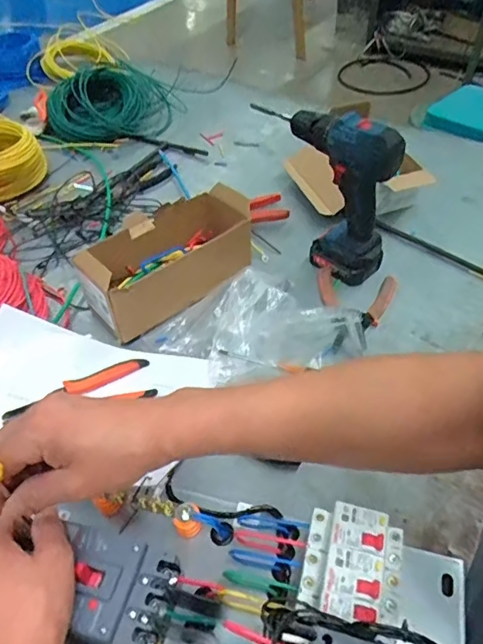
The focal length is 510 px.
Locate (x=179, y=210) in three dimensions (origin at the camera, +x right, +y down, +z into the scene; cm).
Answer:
(-8.8, -15.8, 71.8)

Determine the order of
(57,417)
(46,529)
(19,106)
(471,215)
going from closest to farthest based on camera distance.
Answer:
(57,417)
(46,529)
(471,215)
(19,106)

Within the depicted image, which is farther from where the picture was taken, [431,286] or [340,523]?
[431,286]

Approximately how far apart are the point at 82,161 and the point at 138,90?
0.730ft

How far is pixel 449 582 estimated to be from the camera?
447mm

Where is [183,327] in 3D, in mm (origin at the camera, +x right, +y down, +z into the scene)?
(-75, 8, 655)

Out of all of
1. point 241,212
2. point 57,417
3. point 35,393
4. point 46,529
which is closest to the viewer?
point 57,417

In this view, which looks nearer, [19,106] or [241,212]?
[241,212]

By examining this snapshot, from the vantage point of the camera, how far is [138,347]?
654mm

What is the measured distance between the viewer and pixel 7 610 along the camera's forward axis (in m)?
0.34

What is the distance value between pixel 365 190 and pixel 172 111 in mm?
585

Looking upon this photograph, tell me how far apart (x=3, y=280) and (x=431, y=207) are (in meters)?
0.67

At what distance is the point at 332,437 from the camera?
1.203 feet

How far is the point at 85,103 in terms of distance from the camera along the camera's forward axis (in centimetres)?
98.0

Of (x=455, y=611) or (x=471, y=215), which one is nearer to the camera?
(x=455, y=611)

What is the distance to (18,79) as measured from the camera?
121.4 centimetres

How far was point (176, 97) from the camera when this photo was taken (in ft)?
3.58

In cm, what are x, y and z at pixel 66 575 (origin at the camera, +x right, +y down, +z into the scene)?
(-12.7, 18.4, 36.7)

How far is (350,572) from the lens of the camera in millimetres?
391

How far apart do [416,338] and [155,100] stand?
0.76 meters

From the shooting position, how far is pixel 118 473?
1.173 ft

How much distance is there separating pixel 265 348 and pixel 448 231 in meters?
0.41

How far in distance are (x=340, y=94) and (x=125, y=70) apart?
1784mm
